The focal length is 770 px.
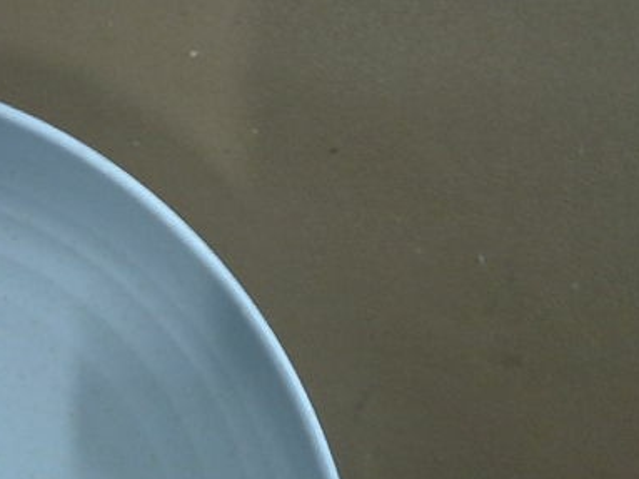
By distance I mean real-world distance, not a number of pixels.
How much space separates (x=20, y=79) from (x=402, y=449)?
12.0cm

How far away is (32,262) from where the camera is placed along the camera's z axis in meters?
0.17

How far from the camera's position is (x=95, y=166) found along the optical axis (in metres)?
0.15

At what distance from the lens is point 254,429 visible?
0.16 m

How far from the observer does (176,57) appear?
0.17m

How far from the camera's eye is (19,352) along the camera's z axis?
0.17 m

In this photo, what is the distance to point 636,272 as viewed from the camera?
0.545 feet

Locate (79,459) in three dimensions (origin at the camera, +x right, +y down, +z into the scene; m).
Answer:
(-0.054, 0.049, 0.171)

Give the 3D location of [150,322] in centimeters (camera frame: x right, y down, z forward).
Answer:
(-3.6, 1.8, 16.3)

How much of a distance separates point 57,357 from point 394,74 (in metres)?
0.10

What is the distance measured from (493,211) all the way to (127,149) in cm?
8.2

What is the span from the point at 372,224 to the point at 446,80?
3.5 centimetres

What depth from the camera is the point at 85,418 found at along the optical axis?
0.17 metres

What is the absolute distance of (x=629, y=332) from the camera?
0.17 m

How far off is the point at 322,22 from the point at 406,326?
0.07m

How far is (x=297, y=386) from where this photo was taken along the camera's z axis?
0.15 metres

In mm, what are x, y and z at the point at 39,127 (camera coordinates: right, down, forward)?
(-56, -22, 152)

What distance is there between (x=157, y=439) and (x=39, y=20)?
99 millimetres
